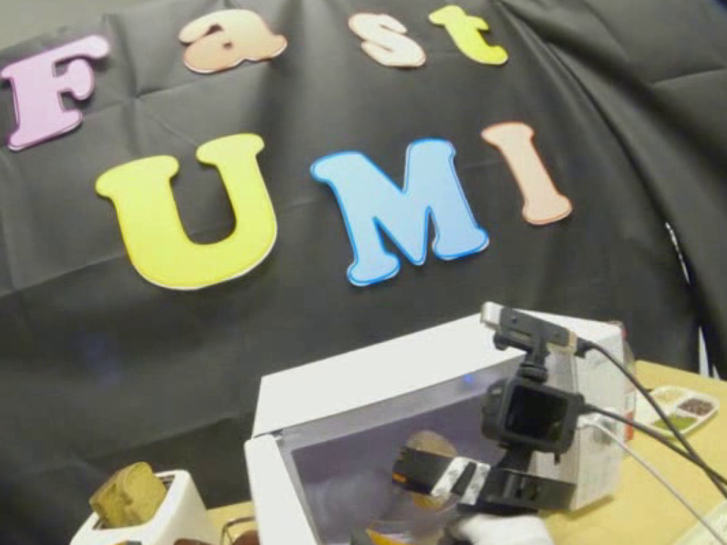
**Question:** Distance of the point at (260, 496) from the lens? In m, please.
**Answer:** Around 0.261 m

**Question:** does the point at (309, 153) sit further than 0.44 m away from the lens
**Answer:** Yep

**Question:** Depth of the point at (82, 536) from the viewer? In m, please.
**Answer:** Around 0.333 m

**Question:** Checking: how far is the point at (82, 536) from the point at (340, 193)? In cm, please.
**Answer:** Around 84.4 cm

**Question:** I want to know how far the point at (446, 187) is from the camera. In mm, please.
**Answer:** Around 1023 mm

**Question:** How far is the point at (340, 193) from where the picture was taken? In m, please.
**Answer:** Around 0.932 m

